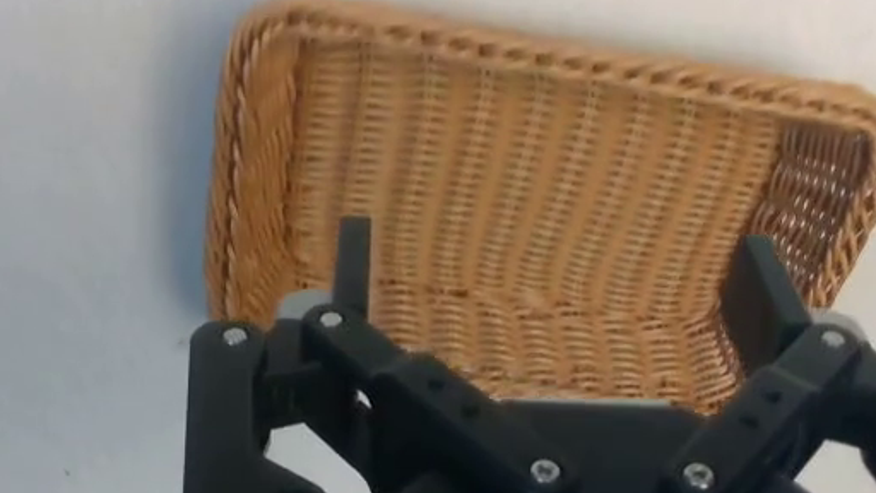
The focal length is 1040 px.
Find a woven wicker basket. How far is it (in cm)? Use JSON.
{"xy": [560, 192], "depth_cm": 51.7}
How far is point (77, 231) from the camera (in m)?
0.53
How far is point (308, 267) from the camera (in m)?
0.53
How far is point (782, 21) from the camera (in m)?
0.47
